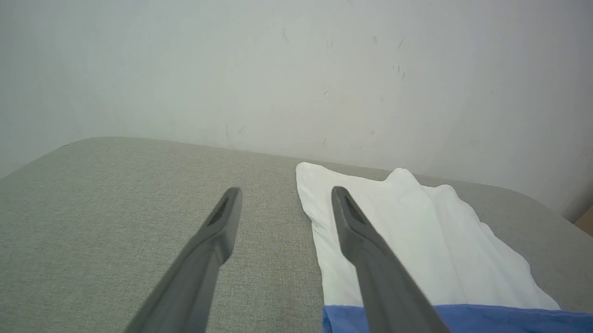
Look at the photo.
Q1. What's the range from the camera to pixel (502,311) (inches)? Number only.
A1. 7.4

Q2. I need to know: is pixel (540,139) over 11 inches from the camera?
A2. Yes

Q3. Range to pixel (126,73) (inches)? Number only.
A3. 20.2

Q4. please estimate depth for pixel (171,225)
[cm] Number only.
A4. 25.3

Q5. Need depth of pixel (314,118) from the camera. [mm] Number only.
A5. 587

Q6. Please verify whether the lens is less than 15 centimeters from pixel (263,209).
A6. No

